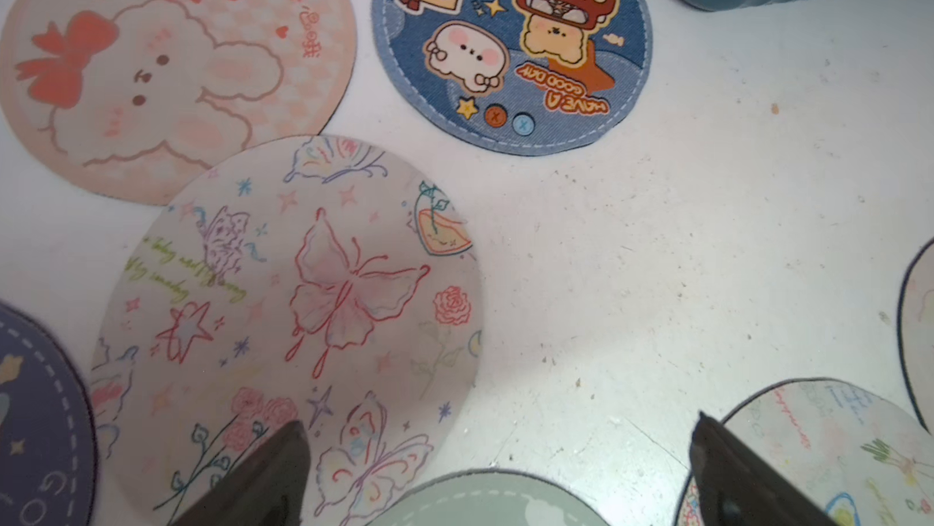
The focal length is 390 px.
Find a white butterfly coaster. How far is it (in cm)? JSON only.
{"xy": [298, 293], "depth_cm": 19.3}
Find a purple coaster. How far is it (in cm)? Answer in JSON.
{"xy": [37, 509], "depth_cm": 15.8}
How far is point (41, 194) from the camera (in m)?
0.189
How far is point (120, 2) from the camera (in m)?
0.219
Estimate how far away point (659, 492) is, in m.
0.191
